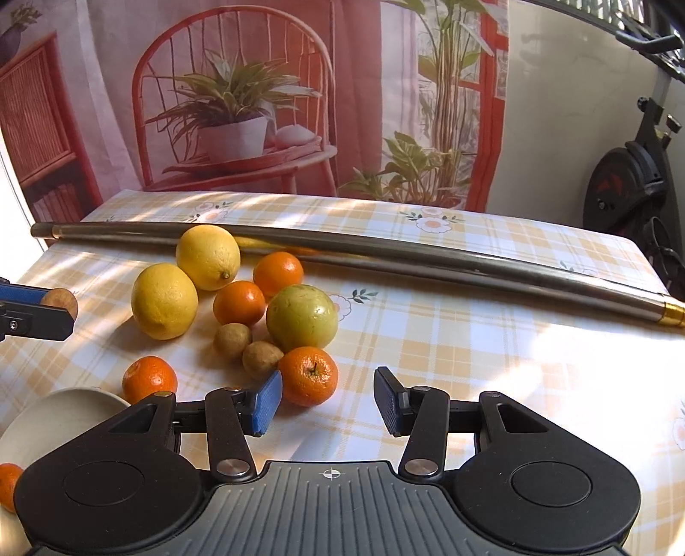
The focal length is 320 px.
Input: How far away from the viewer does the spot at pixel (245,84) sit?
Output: about 50.4 centimetres
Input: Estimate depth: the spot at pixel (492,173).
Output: about 81.3 centimetres
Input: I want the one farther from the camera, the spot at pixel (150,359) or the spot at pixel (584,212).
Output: the spot at pixel (584,212)
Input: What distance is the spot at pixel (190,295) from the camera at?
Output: about 22.3 centimetres
